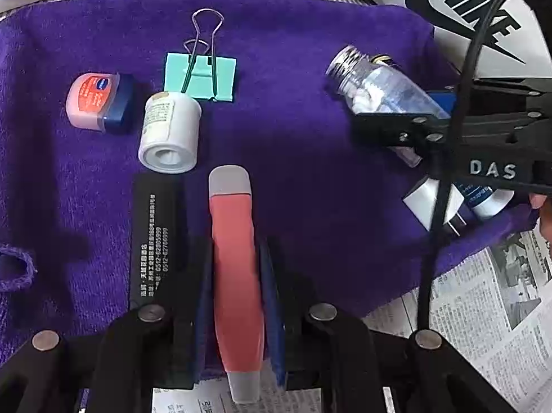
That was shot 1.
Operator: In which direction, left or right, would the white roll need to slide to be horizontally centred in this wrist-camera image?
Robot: right
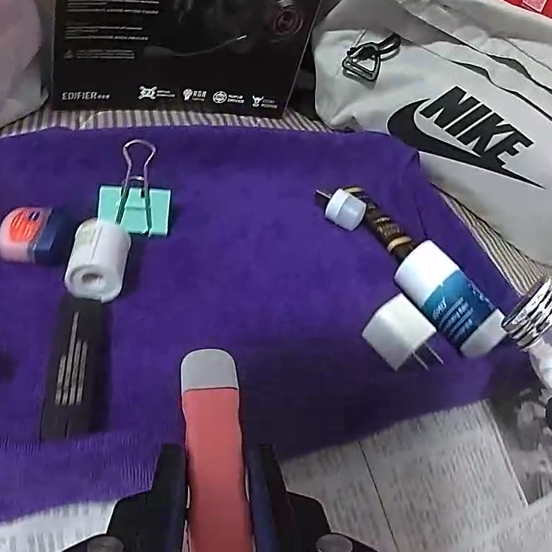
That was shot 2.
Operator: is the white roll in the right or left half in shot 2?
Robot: left
